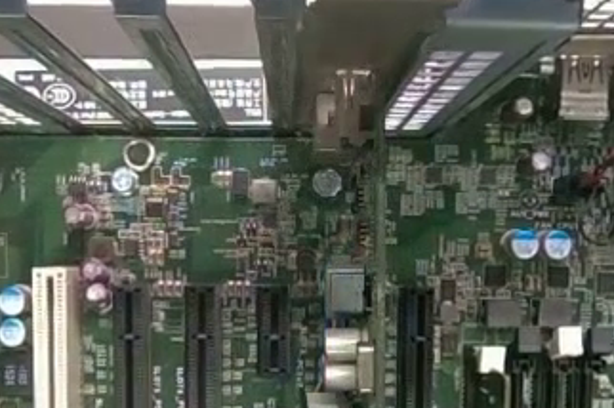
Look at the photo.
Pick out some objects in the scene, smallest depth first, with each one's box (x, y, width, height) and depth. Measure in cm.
blue capacitor: [501, 229, 41, 30], 20.9 cm
blue capacitor: [542, 229, 32, 32], 21.0 cm
black memory slot: [256, 286, 36, 90], 21.6 cm

